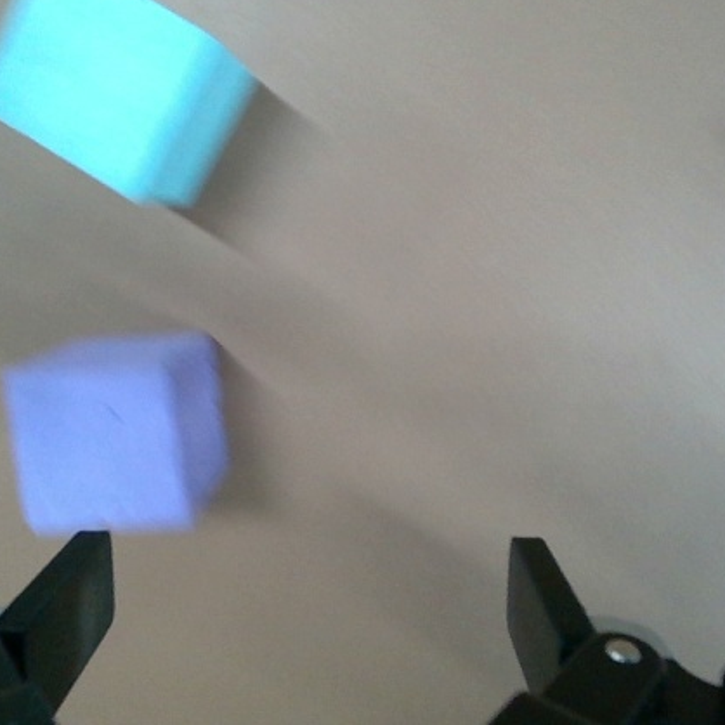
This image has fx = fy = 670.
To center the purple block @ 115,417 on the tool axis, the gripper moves 72 millimeters to the left and 22 millimeters up.
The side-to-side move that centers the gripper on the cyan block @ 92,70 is 72 millimeters to the left.
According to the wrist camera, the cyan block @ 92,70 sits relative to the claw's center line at 135 millimeters up.
